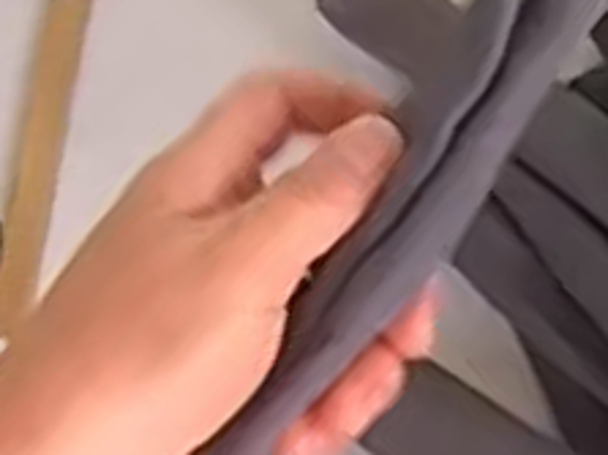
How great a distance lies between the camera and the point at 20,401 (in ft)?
1.26

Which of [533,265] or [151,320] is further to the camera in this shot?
[533,265]

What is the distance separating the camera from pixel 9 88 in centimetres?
58.7

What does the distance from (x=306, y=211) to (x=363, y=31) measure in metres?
0.18

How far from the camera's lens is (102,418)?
0.38 m

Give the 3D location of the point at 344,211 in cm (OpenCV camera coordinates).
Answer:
(1.0, -0.4, 41.7)

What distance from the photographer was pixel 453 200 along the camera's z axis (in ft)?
1.37

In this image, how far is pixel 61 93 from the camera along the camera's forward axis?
1.884 ft

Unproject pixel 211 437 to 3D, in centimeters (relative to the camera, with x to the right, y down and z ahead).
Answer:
(-2.2, 4.8, 40.3)

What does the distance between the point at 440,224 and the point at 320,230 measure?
0.03m

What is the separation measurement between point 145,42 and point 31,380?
22.8 cm

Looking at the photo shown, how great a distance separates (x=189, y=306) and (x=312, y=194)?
0.153 feet

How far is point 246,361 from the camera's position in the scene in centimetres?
39.6

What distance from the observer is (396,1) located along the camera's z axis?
0.58 meters

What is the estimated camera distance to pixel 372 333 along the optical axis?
0.41m

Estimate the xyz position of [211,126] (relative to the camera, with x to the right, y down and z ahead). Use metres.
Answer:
(-0.023, -0.025, 0.437)

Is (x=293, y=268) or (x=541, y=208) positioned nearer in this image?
(x=293, y=268)

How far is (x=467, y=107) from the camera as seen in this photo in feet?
1.38

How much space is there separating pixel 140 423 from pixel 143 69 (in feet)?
0.73

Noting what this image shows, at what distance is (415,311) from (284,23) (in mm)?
208
